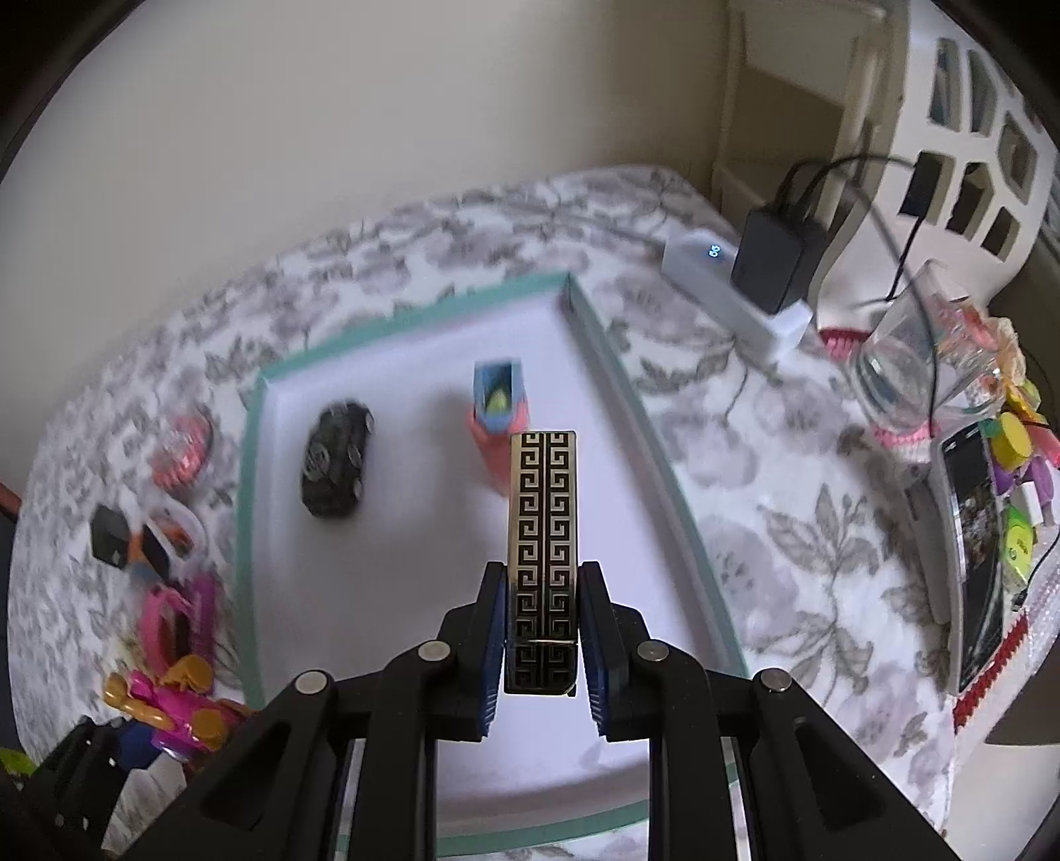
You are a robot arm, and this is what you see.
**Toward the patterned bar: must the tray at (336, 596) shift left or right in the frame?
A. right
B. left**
A

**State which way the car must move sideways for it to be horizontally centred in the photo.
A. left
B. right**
B

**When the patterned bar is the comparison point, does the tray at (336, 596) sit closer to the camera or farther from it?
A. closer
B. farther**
B

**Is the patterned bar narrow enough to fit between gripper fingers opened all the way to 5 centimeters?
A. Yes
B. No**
A

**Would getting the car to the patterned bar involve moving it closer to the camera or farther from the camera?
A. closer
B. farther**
A

